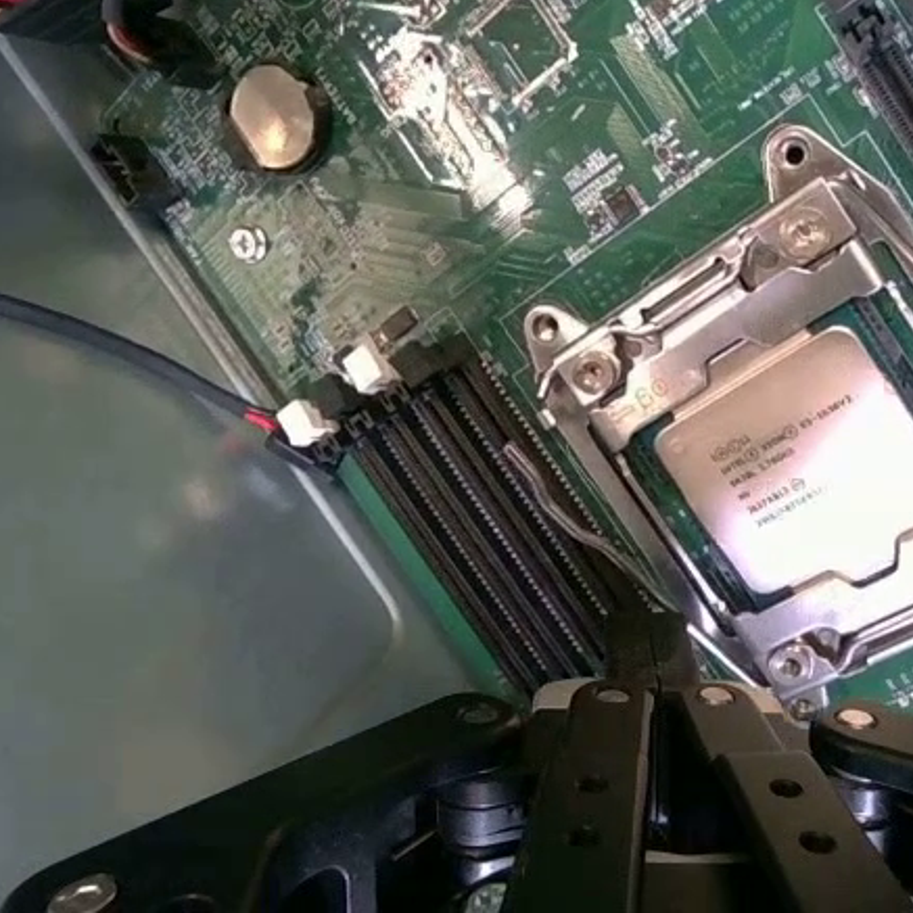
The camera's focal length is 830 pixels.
[request] When the small square silver-topped cpu located at (803, 464) is moved to the green motherboard located at (556, 92), is the motion up or down in the image?
[reply] Up
[request] is the small square silver-topped cpu located at (803, 464) less than 0.09 metres across
[reply] Yep
[request] The green motherboard located at (556, 92) is the destination. Which way should the small square silver-topped cpu located at (803, 464) be pushed: left or right?
[reply] Left
